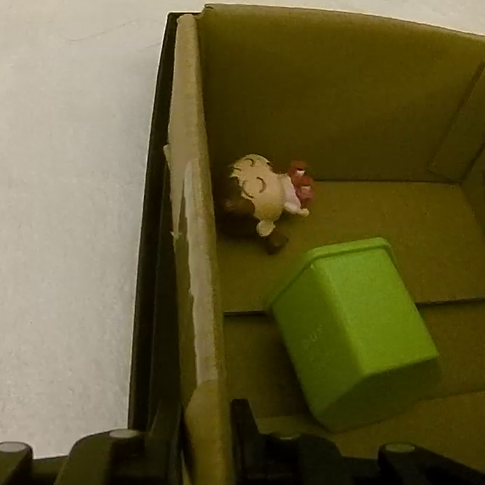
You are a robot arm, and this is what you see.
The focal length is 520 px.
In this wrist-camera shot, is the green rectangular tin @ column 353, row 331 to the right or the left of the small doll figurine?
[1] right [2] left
[1]
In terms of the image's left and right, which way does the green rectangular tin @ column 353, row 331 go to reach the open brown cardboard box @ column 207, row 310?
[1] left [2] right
[1]
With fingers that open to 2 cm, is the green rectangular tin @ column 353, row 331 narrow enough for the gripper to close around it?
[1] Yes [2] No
[2]
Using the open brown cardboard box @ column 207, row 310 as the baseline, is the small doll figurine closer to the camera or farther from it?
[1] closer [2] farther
[2]
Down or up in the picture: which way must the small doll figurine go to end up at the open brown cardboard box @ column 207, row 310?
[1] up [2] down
[2]
